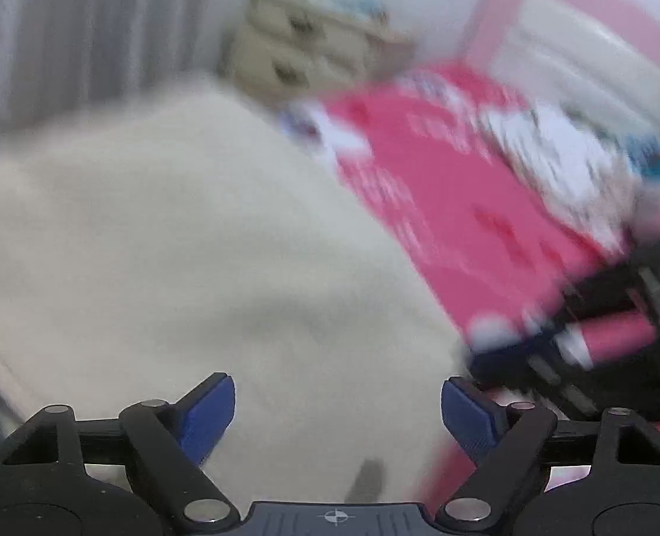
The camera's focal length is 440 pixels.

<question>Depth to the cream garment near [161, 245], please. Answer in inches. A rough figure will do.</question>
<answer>8 inches.</answer>
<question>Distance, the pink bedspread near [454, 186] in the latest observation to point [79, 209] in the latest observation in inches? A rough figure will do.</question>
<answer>23 inches.</answer>
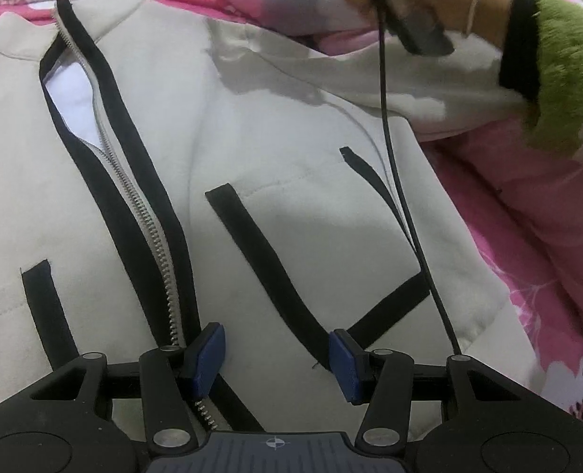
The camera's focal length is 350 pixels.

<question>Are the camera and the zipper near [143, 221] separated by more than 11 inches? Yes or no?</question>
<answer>No.</answer>
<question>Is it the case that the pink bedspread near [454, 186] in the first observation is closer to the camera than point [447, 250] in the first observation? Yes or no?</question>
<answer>No.</answer>
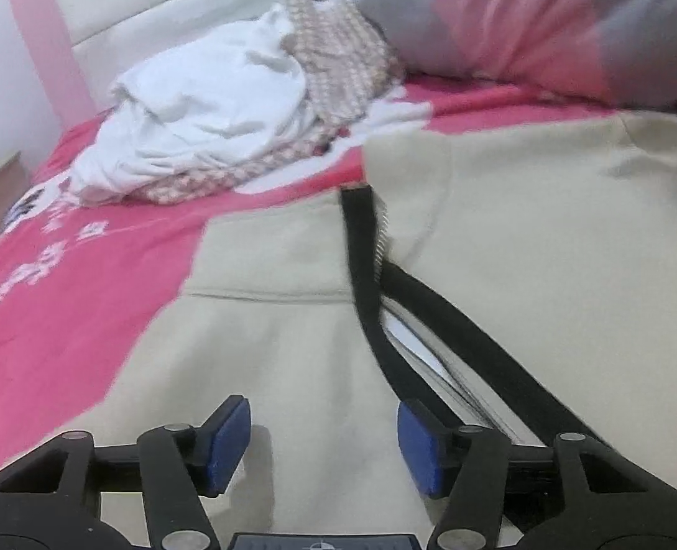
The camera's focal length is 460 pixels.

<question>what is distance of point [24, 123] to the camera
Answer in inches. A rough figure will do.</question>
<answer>41 inches.</answer>
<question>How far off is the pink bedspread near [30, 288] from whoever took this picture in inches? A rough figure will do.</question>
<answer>14 inches.</answer>
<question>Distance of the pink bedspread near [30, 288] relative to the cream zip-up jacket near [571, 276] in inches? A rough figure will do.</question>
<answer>17 inches.</answer>
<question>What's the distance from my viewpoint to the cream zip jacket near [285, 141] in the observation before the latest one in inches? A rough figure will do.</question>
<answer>10 inches.</answer>
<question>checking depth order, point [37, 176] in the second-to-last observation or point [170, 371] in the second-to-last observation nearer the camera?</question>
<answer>Point [170, 371] in the second-to-last observation.</answer>
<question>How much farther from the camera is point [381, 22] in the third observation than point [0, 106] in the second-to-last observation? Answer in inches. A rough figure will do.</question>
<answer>11 inches.</answer>
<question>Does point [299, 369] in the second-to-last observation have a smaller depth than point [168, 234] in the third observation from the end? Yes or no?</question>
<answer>Yes.</answer>
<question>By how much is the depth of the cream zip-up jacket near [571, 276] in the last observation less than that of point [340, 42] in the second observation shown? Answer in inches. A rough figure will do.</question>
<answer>8 inches.</answer>
